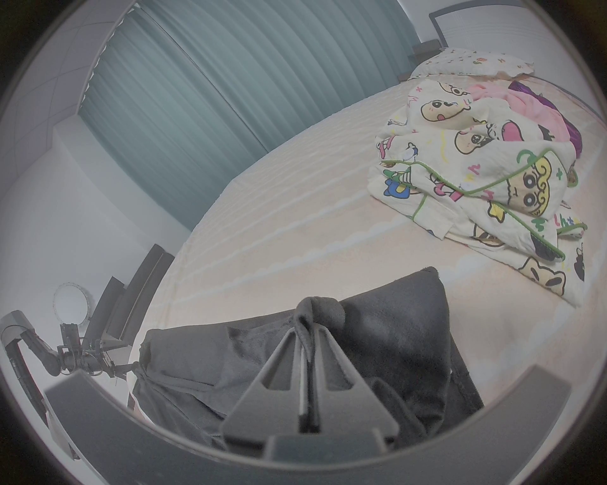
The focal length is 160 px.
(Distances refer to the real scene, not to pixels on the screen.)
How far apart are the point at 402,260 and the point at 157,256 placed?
93.71 inches

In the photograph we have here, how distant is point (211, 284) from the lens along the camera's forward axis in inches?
11.81

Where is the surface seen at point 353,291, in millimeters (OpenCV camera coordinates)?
(46, 45, 143)

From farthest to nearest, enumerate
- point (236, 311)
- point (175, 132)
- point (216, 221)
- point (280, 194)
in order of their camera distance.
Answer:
point (175, 132) → point (216, 221) → point (280, 194) → point (236, 311)

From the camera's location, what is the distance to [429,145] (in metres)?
0.123

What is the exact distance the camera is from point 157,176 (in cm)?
152.9

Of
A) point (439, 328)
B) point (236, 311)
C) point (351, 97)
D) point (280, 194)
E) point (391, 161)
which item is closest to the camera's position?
point (439, 328)

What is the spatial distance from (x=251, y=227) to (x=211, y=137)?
1.577 meters

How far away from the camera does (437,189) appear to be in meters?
0.112

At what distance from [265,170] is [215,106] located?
3.794 ft

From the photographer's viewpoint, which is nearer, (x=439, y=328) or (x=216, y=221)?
(x=439, y=328)

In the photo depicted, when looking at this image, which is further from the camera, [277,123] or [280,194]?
[277,123]

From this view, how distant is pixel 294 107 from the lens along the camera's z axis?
111.7 cm

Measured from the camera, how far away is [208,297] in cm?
27.6

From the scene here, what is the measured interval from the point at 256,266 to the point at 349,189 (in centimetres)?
19.0

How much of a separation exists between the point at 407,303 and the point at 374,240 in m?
0.083

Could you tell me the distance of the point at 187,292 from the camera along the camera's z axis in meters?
0.348

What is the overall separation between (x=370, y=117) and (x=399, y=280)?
576 mm

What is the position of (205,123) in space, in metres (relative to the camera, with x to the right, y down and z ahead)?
(-0.933, -1.129, 1.192)

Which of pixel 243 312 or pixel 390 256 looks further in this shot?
pixel 243 312

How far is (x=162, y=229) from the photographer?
5.884ft

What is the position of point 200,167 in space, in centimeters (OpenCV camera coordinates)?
(-113.5, -83.2, 152.3)

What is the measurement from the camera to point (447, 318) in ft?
0.250
